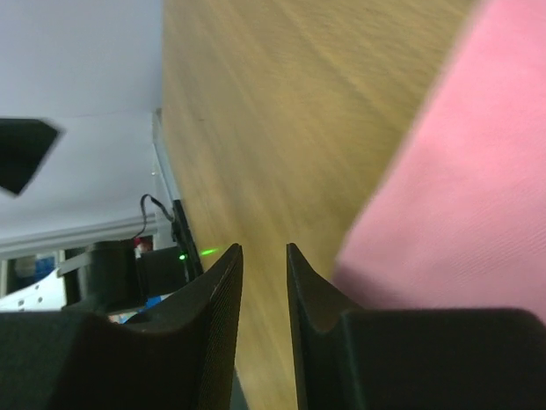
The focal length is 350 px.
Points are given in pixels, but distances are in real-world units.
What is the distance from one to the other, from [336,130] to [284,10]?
7.4 cm

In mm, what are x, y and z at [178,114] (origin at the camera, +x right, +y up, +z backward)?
(-119, 114, -441)

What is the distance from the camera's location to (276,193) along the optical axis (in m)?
0.215

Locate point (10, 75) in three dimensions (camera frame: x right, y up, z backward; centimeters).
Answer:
(-35.2, 17.4, -46.5)

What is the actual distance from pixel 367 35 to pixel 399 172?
0.061 meters

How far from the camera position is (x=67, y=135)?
562 mm

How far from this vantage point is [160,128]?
0.589 metres

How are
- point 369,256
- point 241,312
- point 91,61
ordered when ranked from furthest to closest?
point 91,61
point 241,312
point 369,256

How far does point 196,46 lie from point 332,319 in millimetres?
319

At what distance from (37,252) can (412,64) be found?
788mm

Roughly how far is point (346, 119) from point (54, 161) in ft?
1.974

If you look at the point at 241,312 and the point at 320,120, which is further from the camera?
the point at 241,312

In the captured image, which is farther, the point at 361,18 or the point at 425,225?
the point at 361,18

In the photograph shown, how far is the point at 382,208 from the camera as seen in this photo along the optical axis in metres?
0.104

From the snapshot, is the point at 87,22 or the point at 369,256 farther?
the point at 87,22

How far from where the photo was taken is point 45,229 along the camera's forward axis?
2.288ft

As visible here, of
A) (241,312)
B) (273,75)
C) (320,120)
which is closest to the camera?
(320,120)

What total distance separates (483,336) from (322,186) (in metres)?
0.137

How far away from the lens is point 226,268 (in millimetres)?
113

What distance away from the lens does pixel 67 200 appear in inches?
26.06

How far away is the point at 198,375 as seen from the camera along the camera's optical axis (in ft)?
0.231

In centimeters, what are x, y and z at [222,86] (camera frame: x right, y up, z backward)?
(-4.1, 9.4, -27.6)

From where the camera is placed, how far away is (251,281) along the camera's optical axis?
0.279 m
